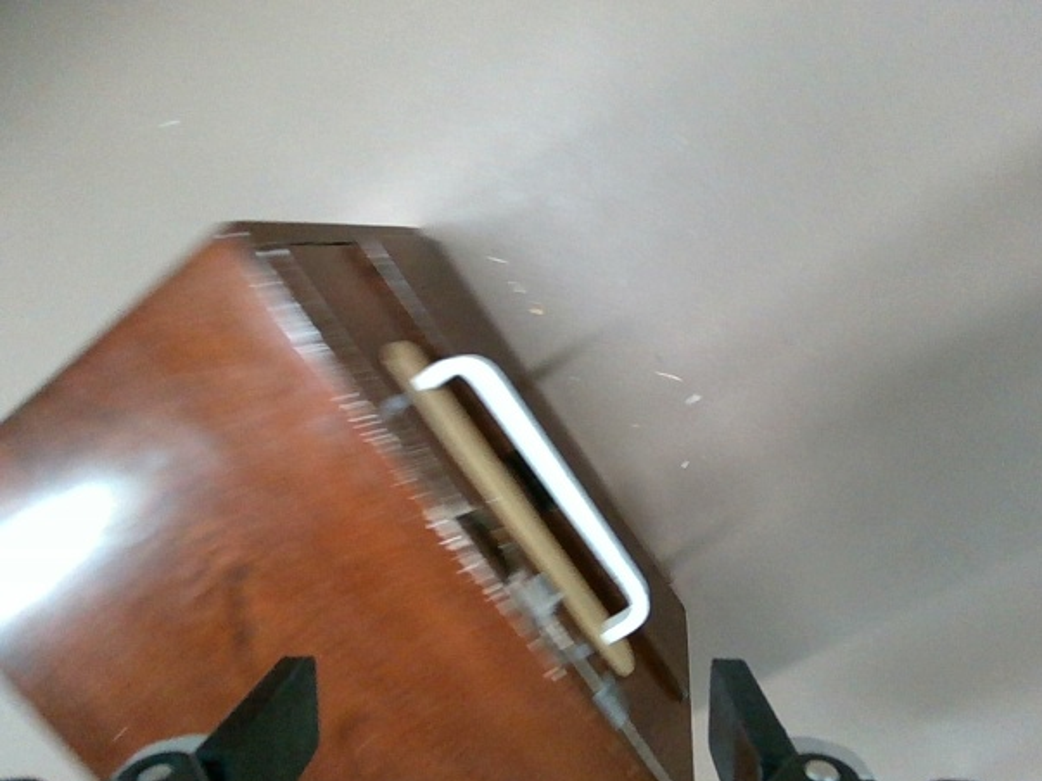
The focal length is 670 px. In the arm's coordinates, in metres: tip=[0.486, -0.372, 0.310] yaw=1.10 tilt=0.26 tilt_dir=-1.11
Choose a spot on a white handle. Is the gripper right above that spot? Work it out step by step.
White handle: at (474, 370)
Going straight down, the gripper lands at: (615, 378)
Error right in the picture ≈ -0.055 m
Error up in the picture ≈ 0.039 m
Picture right, in the arm's axes = (cos(yaw), sin(yaw)) = (cos(1.10), sin(1.10)) = (0.454, 0.891)
Picture up, in the arm's axes = (-sin(yaw), cos(yaw)) = (-0.891, 0.454)
Move = error right · picture right + error up · picture up = -0.055 · (0.454, 0.891) + 0.039 · (-0.891, 0.454) = (-0.060, -0.031) m
New position = tip + move = (0.486, -0.372) + (-0.060, -0.031) = (0.426, -0.403) m
Distance to move = √((-0.060)² + (-0.031)²) = 0.068 m
Lined up (within 0.02 m)? 0.068 ≥ 0.02, so no
